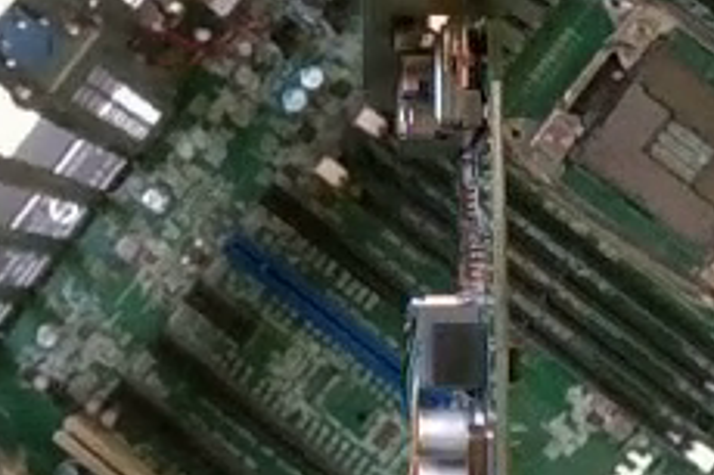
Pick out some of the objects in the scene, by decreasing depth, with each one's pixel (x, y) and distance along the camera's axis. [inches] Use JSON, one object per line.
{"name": "black RAM slot", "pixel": [284, 206], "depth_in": 16.0}
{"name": "blue PCIe slot", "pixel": [339, 327], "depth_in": 15.8}
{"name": "black RAM slot", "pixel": [535, 324], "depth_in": 15.8}

